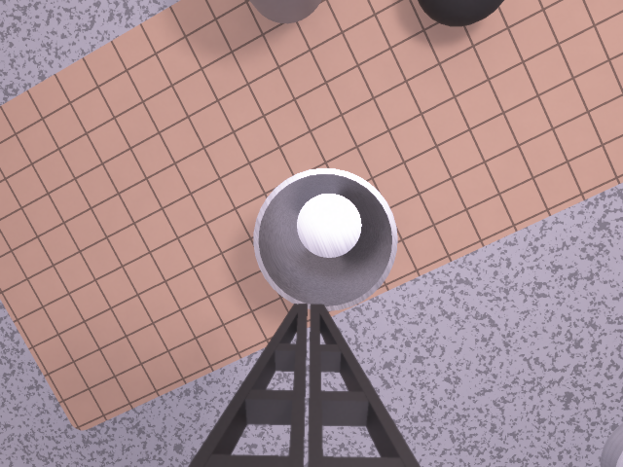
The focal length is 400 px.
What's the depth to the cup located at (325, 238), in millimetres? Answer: ~327 mm
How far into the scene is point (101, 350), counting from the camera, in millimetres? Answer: ~356 mm
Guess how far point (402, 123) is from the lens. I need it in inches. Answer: ~12.5 in
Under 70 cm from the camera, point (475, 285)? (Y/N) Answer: Y
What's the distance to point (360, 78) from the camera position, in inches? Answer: ~12.4 in
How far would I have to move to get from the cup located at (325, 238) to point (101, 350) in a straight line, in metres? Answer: ~0.223 m
